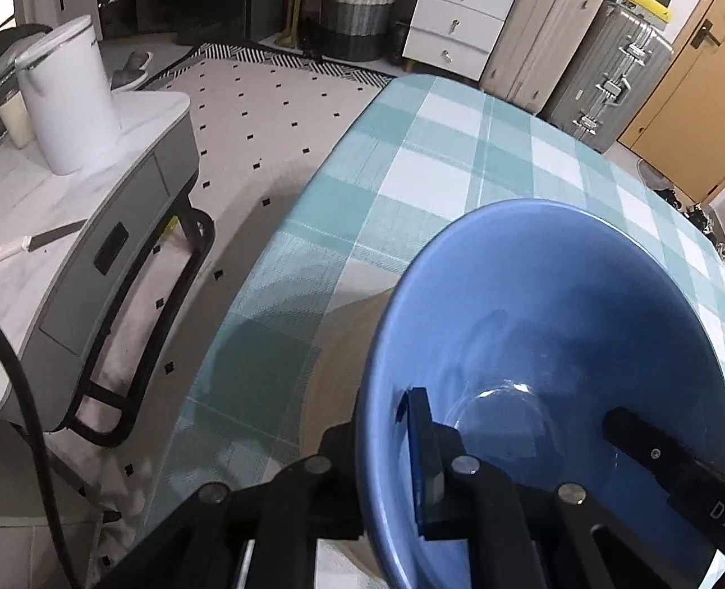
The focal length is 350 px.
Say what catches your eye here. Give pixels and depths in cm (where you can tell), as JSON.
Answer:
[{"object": "grey side cart", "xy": [116, 239], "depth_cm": 41.3}, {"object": "blue bowl", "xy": [554, 363], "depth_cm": 16.0}, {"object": "woven basket", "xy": [360, 4]}, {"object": "white kettle", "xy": [71, 99]}]

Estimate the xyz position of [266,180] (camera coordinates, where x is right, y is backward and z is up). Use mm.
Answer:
(-264, -874, 308)

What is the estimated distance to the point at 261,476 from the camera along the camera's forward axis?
0.173 metres

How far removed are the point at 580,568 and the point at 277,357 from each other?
0.639 ft

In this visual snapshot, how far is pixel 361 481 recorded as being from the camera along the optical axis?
0.065m

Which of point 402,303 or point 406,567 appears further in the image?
point 402,303

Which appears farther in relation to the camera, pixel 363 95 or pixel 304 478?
pixel 363 95

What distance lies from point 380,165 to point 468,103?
0.208 metres

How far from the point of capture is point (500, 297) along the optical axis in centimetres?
14.3

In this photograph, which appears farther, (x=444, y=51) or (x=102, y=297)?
(x=444, y=51)

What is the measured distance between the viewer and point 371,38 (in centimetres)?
122.3

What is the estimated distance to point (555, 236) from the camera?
0.422 feet

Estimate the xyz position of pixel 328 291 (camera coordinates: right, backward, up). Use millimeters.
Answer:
(-23, -236, 2)

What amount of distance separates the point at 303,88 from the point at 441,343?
1.314 meters

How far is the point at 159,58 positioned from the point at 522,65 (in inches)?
68.28

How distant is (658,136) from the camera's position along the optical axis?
4.264 ft

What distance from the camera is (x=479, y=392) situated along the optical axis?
0.159 meters

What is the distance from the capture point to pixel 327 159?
11.86 inches
